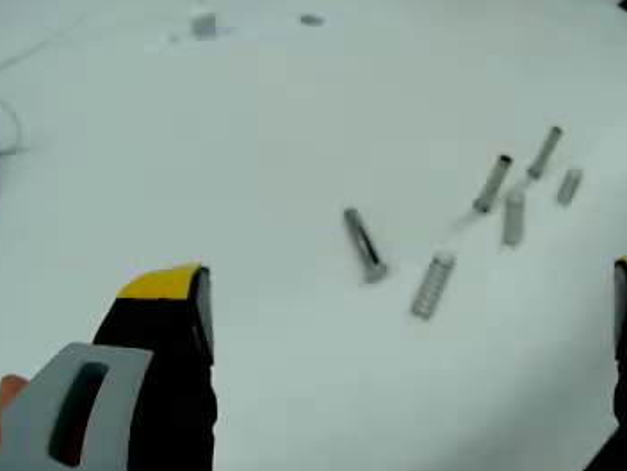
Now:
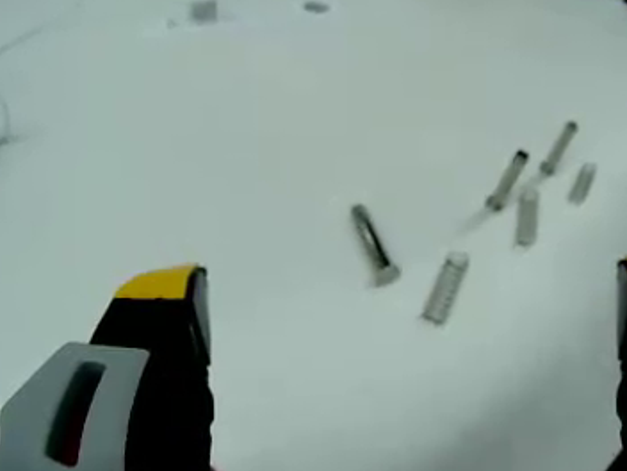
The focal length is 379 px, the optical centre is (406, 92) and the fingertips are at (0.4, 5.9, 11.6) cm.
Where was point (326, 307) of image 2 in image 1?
[320, 304]
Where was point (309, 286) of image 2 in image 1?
[303, 284]
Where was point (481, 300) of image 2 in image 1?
[470, 297]
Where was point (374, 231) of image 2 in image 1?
[365, 231]
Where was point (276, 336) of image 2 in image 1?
[273, 331]
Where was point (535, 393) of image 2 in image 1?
[528, 391]
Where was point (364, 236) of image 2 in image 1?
[355, 237]
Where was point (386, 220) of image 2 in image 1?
[376, 222]
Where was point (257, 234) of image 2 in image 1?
[255, 237]
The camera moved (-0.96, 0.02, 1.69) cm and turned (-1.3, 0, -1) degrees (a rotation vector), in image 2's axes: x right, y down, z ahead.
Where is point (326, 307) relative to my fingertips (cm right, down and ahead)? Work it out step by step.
Same point in image 1: (320, 304)
Lens distortion: large, but it has little effect on this depth
Corrected for the turn = (320, 304) rotated by (1.3, 0, 1) degrees = (317, 291)
Parallax in y = 291 − 307 = -16 px
Pixels from centre = 291 − 92 = 199 px
Depth = (focal length × move down − pixels from centre × move ahead) / parallax = (379 × 0.02 − 199 × 1.69) / (-16) = (7.58 − 336.31) / (-16) = -328.73 / (-16) = 20.5 cm
Right of the camera ≈ -5.0 cm
Down from the camera ≈ 13.4 cm
From the fingertips = (right, down, depth) − fingertips = (-5.0, 13.4, 20.5) − (0.4, 5.9, 11.6) = (-5.4, 7.5, 8.9) cm
Between the fingers? no
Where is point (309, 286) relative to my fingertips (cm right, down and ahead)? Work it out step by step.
Same point in image 1: (303, 284)
Lens distortion: large, but it has little effect on this depth
Corrected for the turn = (303, 284) rotated by (1.3, 0, 1) degrees = (301, 272)
Parallax in y = 272 − 286 = -14 px
Pixels from centre = 272 − 92 = 180 px
Depth = (focal length × move down − pixels from centre × move ahead) / parallax = (379 × 0.02 − 180 × 1.69) / (-14) = (7.58 − 304.2) / (-14) = -296.62 / (-14) = 21.2 cm
Right of the camera ≈ -6.2 cm
Down from the camera ≈ 12.3 cm
From the fingertips = (right, down, depth) − fingertips = (-6.2, 12.3, 21.2) − (0.4, 5.9, 11.6) = (-6.6, 6.4, 9.6) cm
Between the fingers? no
